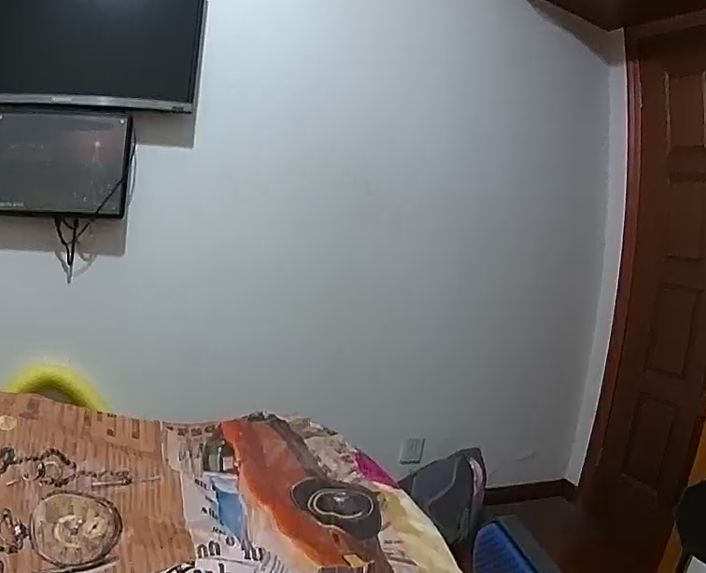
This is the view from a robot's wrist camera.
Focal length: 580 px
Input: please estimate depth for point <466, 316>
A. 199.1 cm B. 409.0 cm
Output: A
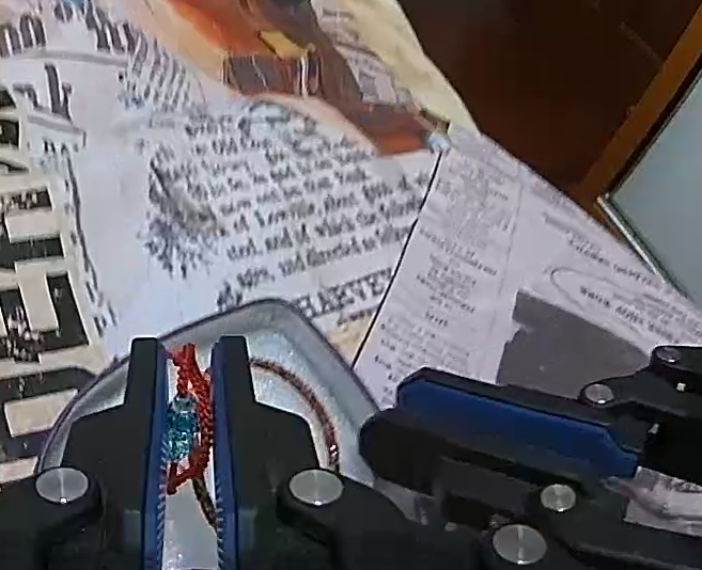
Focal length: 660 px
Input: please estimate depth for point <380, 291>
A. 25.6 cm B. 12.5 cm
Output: A
